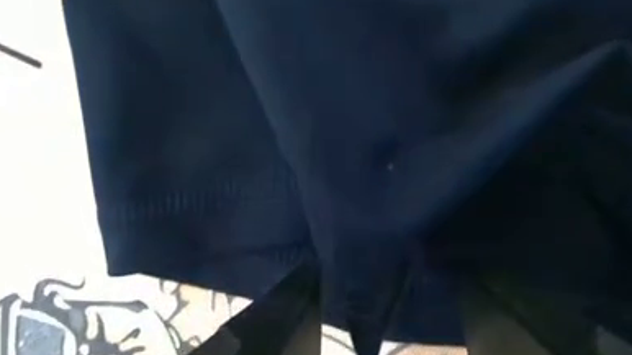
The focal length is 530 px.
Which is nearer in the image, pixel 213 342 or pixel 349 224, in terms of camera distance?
pixel 213 342

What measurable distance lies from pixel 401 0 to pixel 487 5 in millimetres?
18

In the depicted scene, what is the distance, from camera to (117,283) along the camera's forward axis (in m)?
0.148

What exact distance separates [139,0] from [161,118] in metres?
0.029

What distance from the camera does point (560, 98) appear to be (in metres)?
0.104

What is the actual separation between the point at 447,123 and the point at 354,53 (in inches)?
1.01

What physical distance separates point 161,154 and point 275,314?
71mm

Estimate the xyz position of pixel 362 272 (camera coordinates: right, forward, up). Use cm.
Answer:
(1.0, 11.5, -2.1)

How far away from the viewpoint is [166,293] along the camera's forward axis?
5.68 inches

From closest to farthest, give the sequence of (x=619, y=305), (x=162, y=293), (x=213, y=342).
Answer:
(x=213, y=342)
(x=619, y=305)
(x=162, y=293)

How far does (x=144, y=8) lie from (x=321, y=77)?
0.050m

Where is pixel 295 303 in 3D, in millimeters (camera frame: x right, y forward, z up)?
(-3, 80, -19)

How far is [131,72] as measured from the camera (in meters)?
0.135

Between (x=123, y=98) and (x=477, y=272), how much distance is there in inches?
3.70

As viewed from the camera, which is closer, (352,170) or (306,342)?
(306,342)

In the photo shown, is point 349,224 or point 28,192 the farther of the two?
point 28,192

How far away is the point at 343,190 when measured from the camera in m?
0.116

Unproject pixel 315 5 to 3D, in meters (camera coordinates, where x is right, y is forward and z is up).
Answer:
(0.000, 0.117, 0.037)

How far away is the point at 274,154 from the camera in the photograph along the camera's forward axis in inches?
5.02

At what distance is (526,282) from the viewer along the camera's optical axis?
11.1 centimetres

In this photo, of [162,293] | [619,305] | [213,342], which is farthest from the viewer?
[162,293]

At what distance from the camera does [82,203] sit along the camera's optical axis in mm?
150

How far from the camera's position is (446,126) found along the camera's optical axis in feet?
0.377
